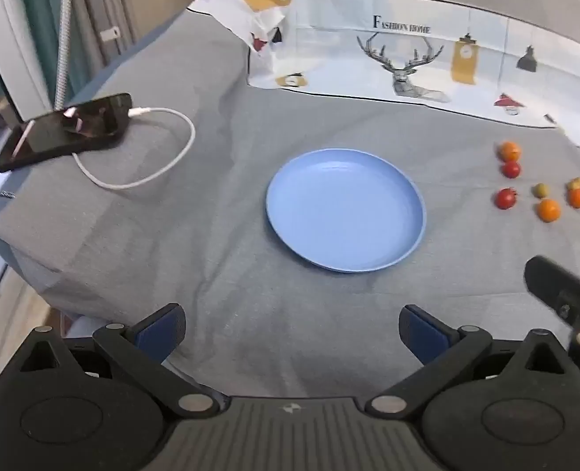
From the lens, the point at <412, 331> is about 12.4 centimeters away.
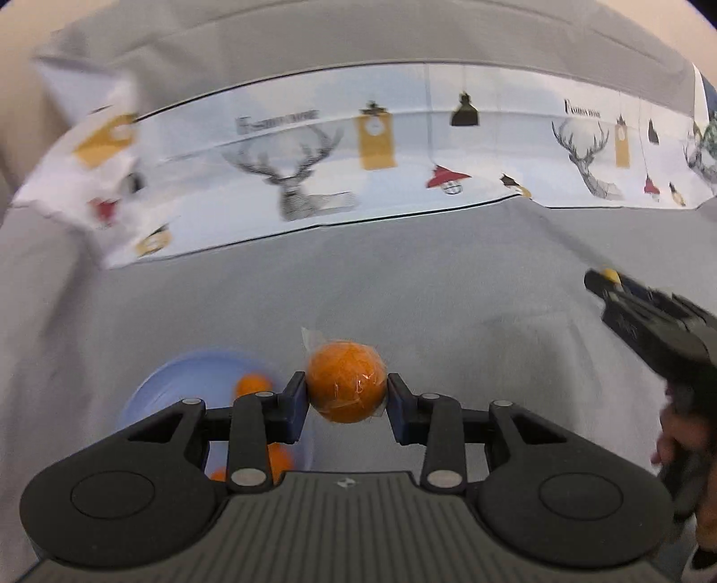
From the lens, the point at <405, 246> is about 43.2 centimeters away.
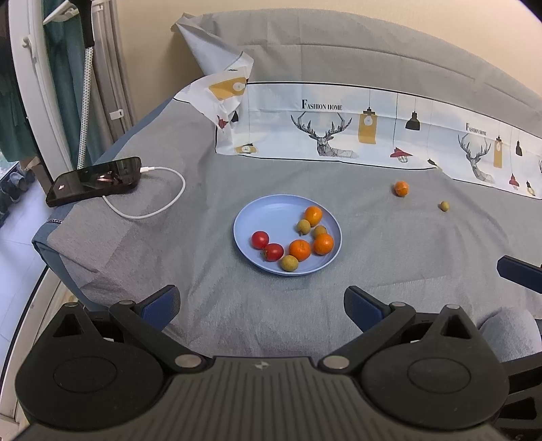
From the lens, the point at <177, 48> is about 74.6 centimeters away.
